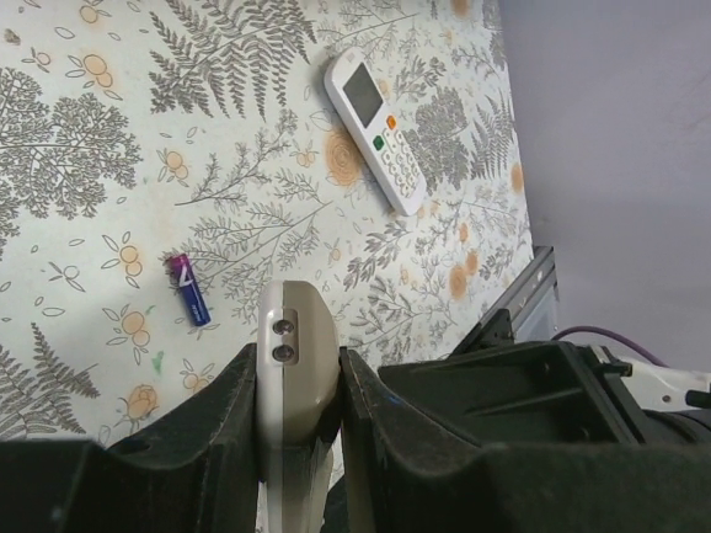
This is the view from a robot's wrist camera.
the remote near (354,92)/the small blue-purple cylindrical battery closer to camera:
the small blue-purple cylindrical battery
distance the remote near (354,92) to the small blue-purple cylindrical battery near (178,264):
0.193 meters
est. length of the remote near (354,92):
0.142 meters
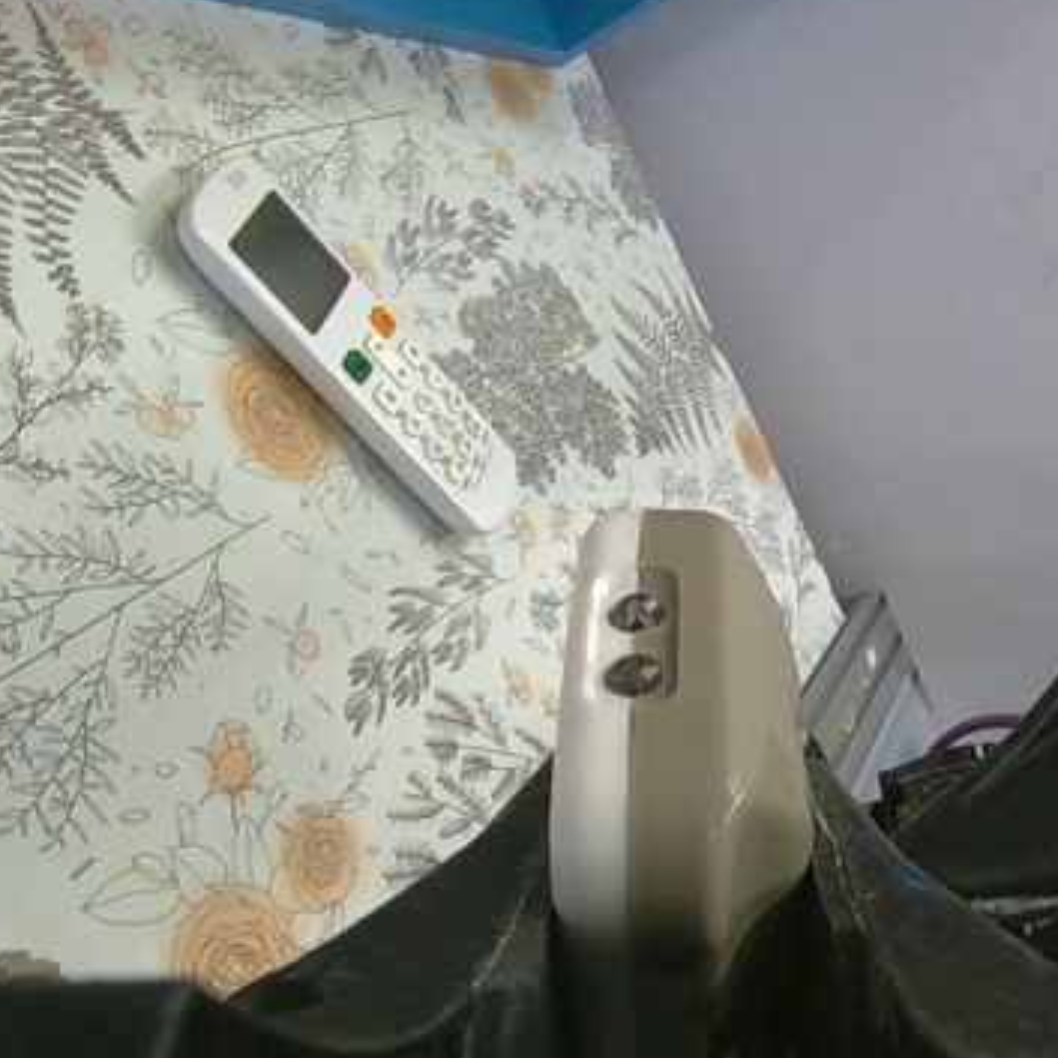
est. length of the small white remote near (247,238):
0.143 meters
